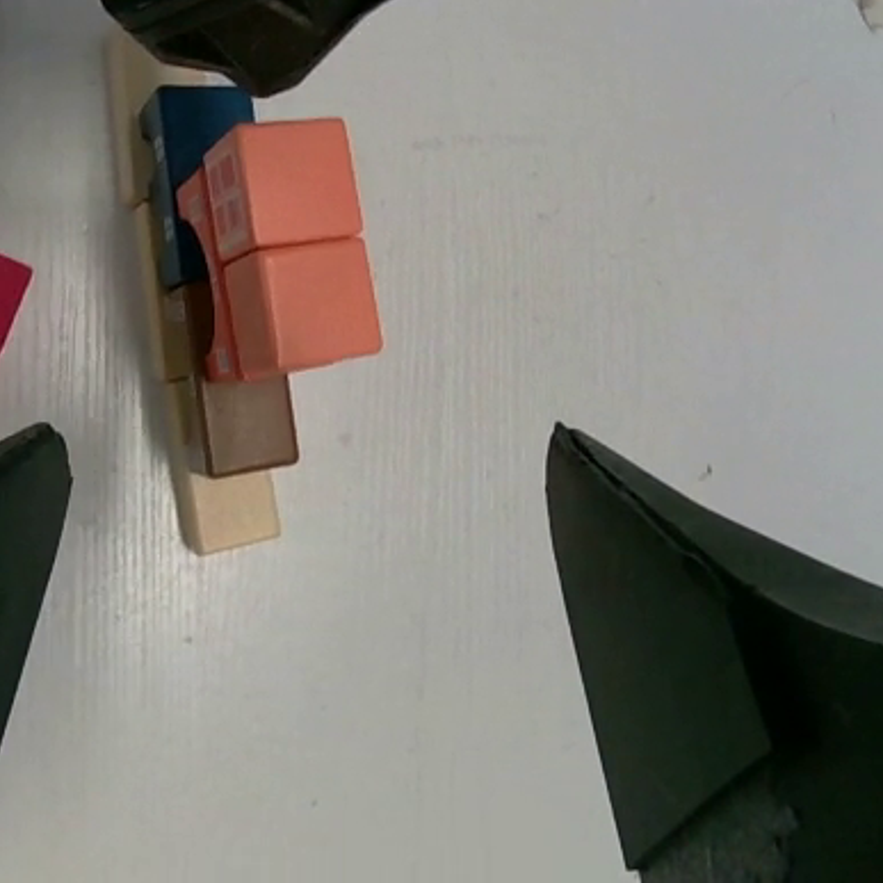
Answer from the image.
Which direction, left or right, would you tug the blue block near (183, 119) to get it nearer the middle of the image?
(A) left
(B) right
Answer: B
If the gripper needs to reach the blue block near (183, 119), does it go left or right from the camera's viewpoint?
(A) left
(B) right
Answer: A
